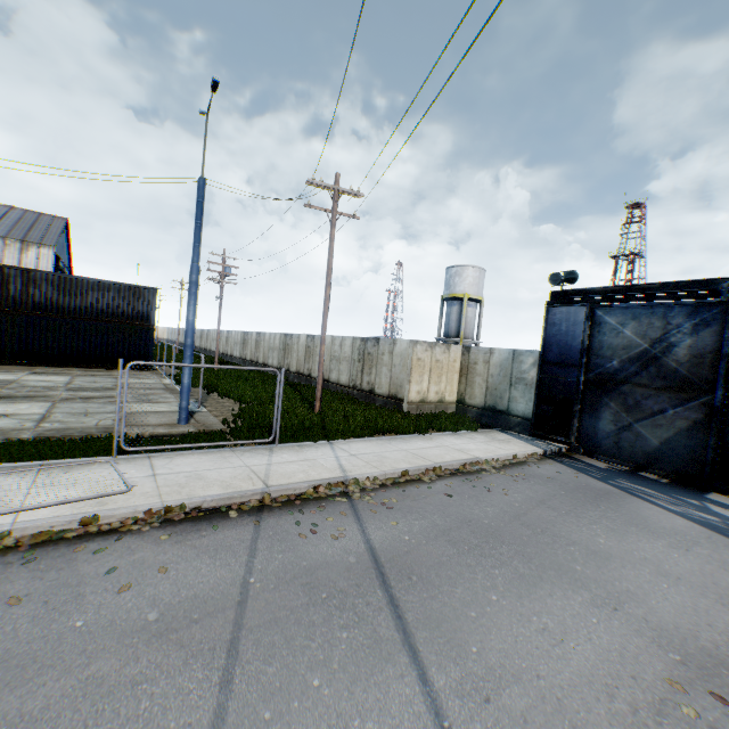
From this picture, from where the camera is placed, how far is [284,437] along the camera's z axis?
11.1 metres

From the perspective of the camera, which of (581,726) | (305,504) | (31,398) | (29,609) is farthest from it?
(31,398)

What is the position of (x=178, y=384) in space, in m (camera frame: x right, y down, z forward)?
(-10.75, 1.15, 21.05)

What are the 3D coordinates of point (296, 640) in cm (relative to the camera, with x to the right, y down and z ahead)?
(-72, 294, 388)

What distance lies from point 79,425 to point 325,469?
7437mm

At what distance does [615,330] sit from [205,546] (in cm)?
1418

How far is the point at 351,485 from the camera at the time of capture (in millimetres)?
8305

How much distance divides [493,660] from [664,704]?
5.23 feet

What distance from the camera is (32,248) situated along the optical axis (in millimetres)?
41469

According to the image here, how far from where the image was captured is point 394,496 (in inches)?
317

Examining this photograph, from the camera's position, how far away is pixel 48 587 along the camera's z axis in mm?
4301

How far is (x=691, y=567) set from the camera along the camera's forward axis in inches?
245

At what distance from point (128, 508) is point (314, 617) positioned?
3741 mm

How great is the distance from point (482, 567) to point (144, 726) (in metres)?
4.47

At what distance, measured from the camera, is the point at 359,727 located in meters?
3.06

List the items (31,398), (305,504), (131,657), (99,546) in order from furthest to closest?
(31,398) > (305,504) > (99,546) > (131,657)

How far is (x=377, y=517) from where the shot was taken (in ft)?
22.7

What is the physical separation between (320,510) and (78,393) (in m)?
13.6

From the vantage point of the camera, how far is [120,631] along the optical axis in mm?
3777

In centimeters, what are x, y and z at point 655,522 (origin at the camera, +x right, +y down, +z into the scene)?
(640, 347, 802)

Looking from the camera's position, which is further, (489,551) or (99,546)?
(489,551)

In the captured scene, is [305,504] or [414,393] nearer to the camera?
[305,504]

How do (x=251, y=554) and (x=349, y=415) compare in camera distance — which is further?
(x=349, y=415)
